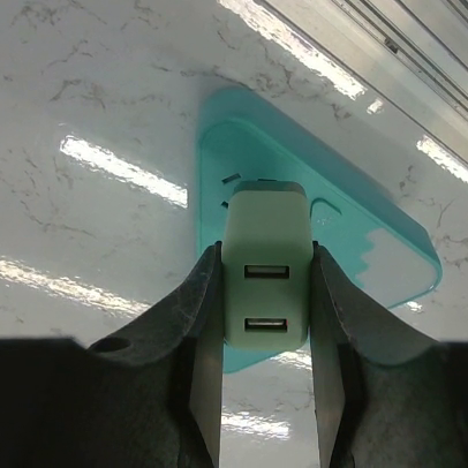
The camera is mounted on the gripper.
The physical length of the pale green USB plug adapter at pixel column 268, row 240 comes to roughly 5.3 cm.
The real width of the pale green USB plug adapter at pixel column 268, row 240 is roughly 2.4 cm.
The depth of the pale green USB plug adapter at pixel column 268, row 240 is 12.6 cm.
